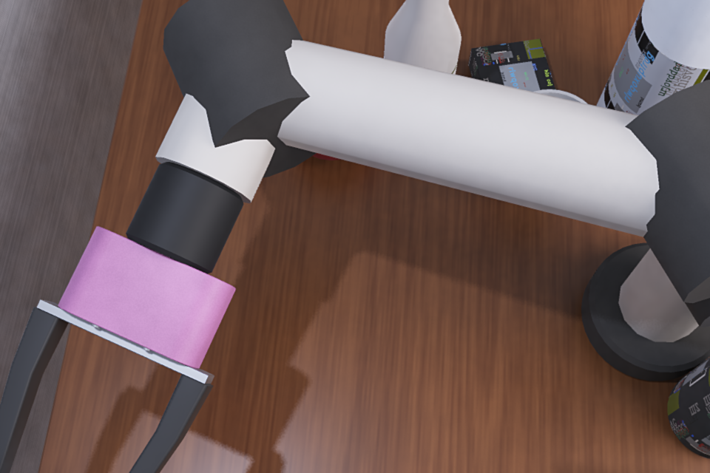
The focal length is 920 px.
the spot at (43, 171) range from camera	1117 millimetres.
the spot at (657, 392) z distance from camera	751 millimetres.
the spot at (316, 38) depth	891 millimetres.
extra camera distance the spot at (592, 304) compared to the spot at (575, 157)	249 millimetres.
